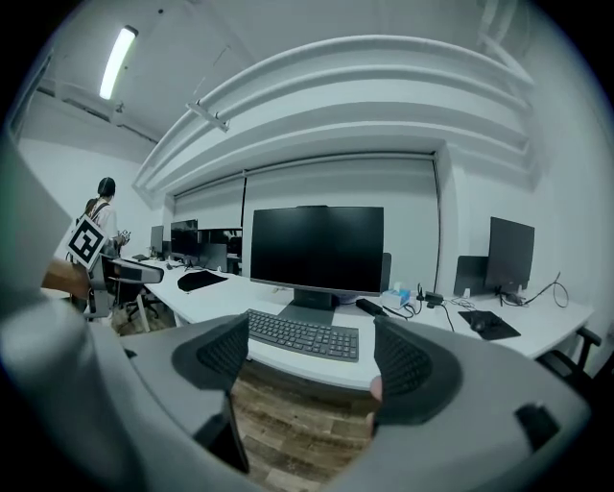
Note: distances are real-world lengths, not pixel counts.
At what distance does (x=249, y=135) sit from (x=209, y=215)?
112.4cm

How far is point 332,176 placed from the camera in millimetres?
1132

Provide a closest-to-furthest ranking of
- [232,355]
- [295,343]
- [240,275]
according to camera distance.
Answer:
[232,355], [295,343], [240,275]

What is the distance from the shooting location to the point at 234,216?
4.880 feet

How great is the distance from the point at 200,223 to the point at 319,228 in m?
1.974

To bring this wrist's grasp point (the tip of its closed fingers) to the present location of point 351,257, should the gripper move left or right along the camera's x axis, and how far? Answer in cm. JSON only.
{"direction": "right", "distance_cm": 15.8}

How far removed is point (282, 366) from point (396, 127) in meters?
1.397

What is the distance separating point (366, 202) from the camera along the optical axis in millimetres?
1051

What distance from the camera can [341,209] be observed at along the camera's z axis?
0.528 meters

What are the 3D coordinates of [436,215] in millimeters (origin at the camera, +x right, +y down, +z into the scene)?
(953, -217, 882)

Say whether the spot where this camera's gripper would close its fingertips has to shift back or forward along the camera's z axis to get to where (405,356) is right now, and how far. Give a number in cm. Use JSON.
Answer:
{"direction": "back", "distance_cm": 5.5}

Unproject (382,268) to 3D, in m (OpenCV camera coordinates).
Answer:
(0.258, 0.086, 0.483)

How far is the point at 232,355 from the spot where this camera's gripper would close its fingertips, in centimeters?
5.7

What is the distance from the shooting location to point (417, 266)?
0.936m

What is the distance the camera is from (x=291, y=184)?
1.254 meters

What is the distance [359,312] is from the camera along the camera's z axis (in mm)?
585

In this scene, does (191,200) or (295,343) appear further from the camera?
(191,200)

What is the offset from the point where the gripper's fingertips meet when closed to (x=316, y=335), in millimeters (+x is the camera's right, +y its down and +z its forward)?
(27, 228, 298)

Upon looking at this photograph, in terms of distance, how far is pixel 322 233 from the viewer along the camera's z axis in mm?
542

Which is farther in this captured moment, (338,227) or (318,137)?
(318,137)

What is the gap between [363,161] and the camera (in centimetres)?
104.8

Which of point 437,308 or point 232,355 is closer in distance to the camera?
point 232,355

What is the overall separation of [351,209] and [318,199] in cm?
70.3

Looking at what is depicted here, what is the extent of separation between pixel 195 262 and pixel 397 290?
173.2 cm

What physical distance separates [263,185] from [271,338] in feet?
4.427

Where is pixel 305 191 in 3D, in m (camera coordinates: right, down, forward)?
(-0.035, -0.455, 1.209)

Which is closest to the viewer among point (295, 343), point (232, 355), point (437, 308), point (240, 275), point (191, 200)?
point (232, 355)
